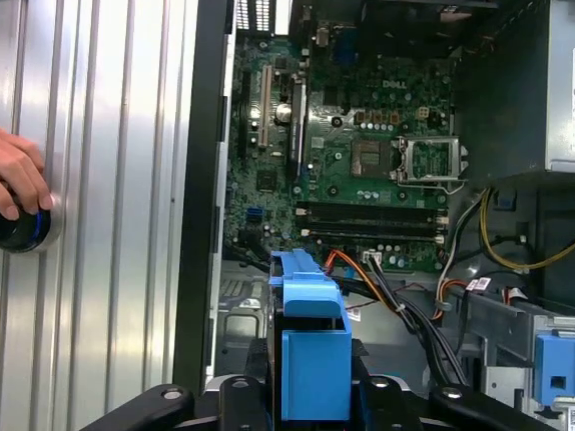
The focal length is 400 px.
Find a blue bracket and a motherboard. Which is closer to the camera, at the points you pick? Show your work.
Blue bracket: at (316, 355), depth ~ 11.7 cm
Motherboard: at (343, 154), depth ~ 42.8 cm
Comparison: 11.7 < 42.8
Closer: blue bracket
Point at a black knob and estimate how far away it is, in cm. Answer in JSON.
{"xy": [20, 235], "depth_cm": 39.2}
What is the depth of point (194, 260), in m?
0.263
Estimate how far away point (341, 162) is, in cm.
42.8
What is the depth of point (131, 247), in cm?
43.7
